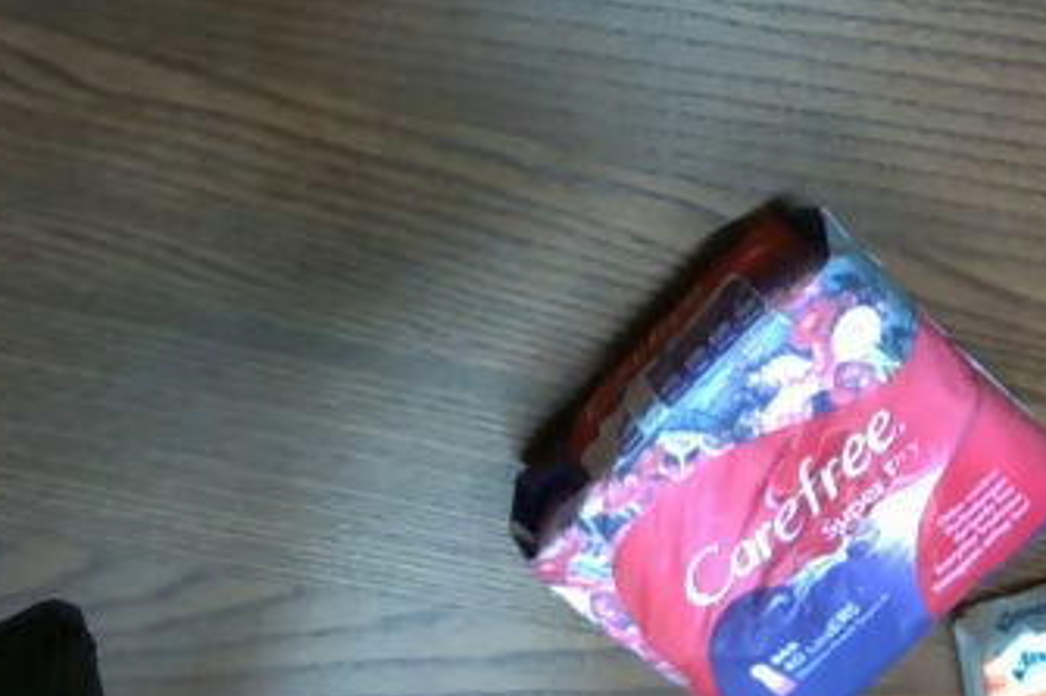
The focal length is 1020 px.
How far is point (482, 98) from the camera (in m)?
0.292
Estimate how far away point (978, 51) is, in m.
0.305
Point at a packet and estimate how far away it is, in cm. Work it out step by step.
Pixel: (797, 472)
Edges: (626, 645), (939, 332)
Span in the image = √((939 − 626)² + (645 − 332)²) = 443 px
True span ≈ 12.7 cm
Distance = focal length × true span / span in the image = 1020 × 12.7 / 443 = 29.2 cm
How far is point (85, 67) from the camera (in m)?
0.276
